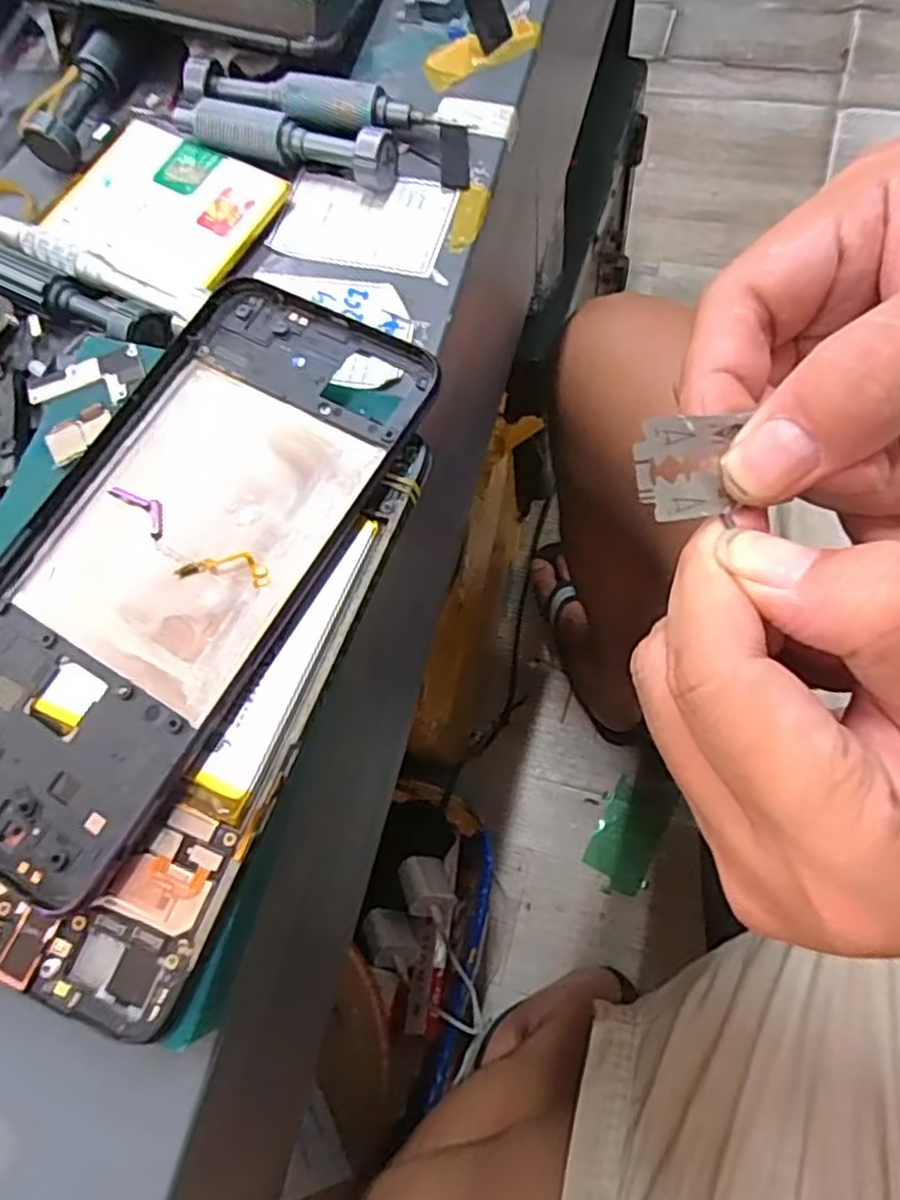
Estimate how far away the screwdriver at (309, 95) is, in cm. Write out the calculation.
Opposite edges: (182, 81), (439, 120)
Real span across the view ≈ 9.2 cm
Span in the image = √((439 - 182)² + (120 - 81)²) = 260 px
Focal length ≈ 710 px
Distance from the camera = focal length × real span / span in the image = 710 × 9.2 / 260 = 25.1 cm
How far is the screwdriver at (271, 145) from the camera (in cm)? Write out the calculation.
Opposite edges: (169, 114), (397, 165)
Real span across the view ≈ 8.1 cm
Span in the image = √((397 - 169)² + (165 - 114)²) = 234 px
Distance from the camera = focal length × real span / span in the image = 710 × 8.1 / 234 = 24.6 cm
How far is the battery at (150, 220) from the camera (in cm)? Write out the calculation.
Opposite edges: (41, 226), (289, 185)
Real span across the view ≈ 8.7 cm
Span in the image = √((289 - 41)² + (226 - 185)²) = 251 px
Distance from the camera = focal length × real span / span in the image = 710 × 8.7 / 251 = 24.6 cm
